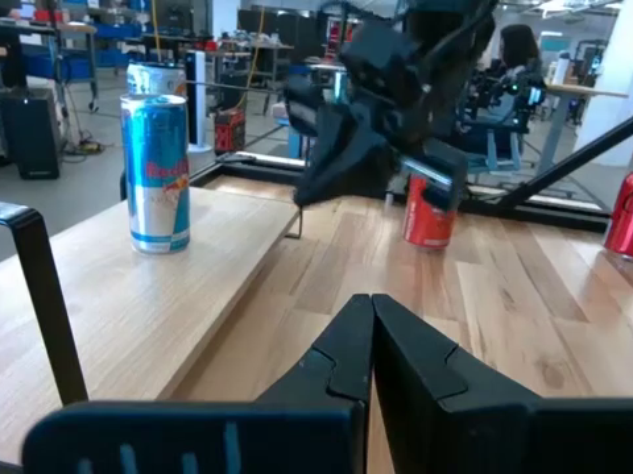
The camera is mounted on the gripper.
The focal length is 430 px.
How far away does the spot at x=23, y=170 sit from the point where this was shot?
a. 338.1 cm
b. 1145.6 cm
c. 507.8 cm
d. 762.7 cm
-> a
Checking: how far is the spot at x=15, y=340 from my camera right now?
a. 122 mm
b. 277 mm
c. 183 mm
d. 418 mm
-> b
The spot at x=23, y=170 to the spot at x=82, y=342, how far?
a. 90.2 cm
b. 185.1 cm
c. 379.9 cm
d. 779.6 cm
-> c
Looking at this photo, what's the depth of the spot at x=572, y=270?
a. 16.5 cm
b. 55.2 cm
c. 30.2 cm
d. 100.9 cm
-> b
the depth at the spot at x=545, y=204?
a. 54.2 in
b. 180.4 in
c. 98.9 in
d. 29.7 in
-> d
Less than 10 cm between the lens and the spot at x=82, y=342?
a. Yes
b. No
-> b
